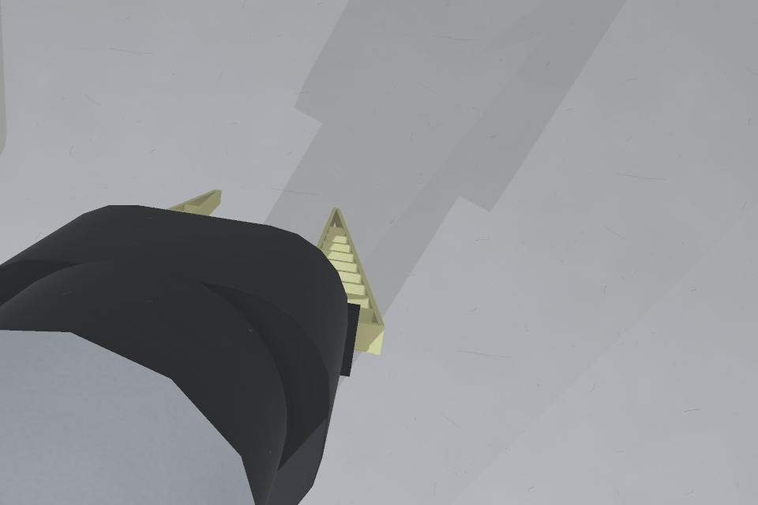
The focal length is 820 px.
Report the depth value at point x=359, y=364. -> Approximately 50.0 cm.
Give the depth of point x=13, y=264 relative to the camera. -> Approximately 16.3 cm.
As seen in the photo, which lies farther from the camera: point x=282, y=434 or point x=119, y=371? -> Point x=282, y=434.
what depth is point x=662, y=358 at -> Approximately 50.1 cm.
Find the real distance, not the image one, between point x=662, y=358 and point x=119, y=371. -> Approximately 44.3 cm.
From point x=49, y=397, how far is point x=13, y=264? -> Approximately 7.0 cm.
Find the distance between point x=51, y=439 and point x=359, y=364. -> Approximately 40.9 cm.
Work out how far point x=51, y=439 is from the camera's viewpoint. -> Approximately 9.5 cm.
